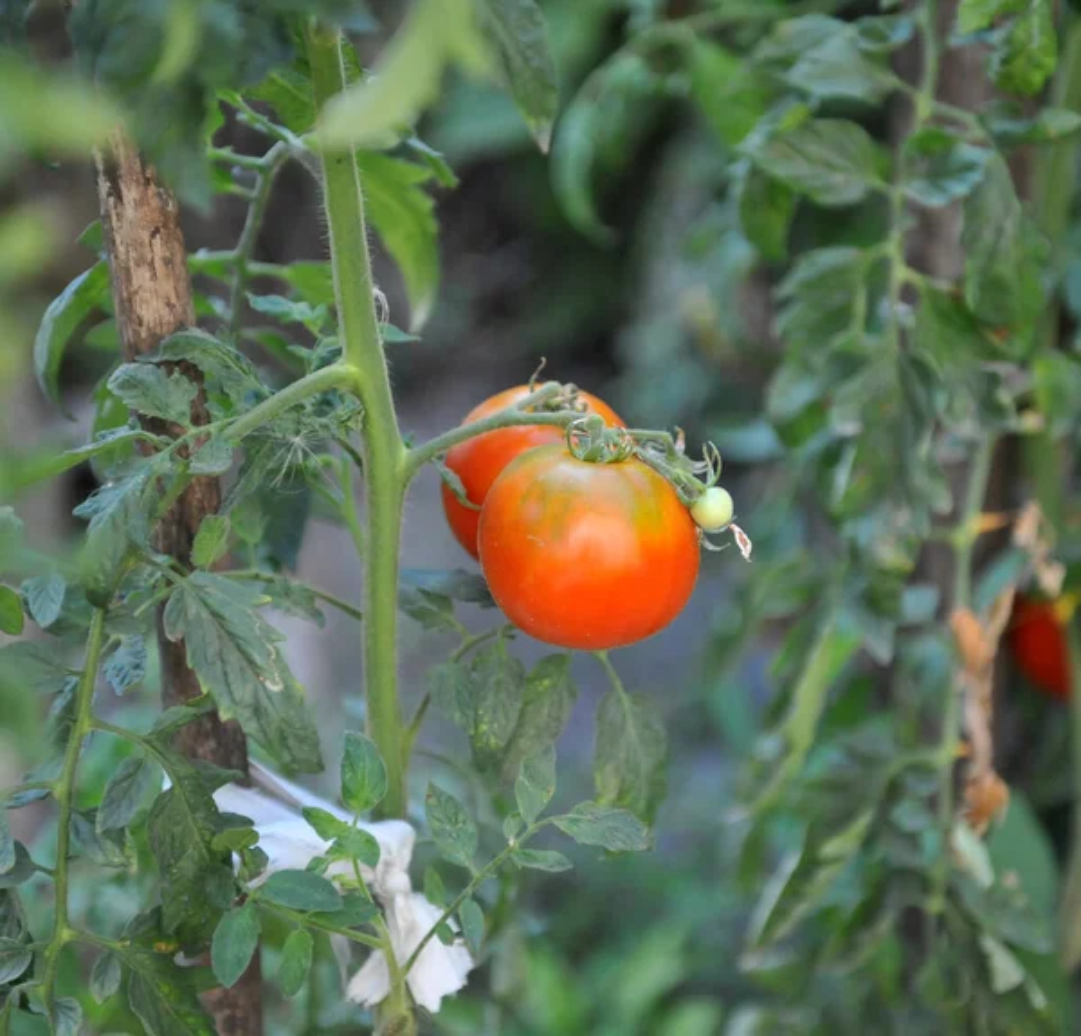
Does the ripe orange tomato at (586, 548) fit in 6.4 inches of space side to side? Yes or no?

yes

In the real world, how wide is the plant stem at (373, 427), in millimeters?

Around 10 millimeters, I'd say.

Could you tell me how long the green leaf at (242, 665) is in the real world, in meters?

I'd guess 0.068 meters.

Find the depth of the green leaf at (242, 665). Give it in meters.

Its depth is about 0.578 meters.

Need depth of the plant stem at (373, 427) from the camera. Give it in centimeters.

It's roughly 62.1 centimeters from the lens.

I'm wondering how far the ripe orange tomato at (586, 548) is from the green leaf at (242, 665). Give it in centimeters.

11.5 centimeters

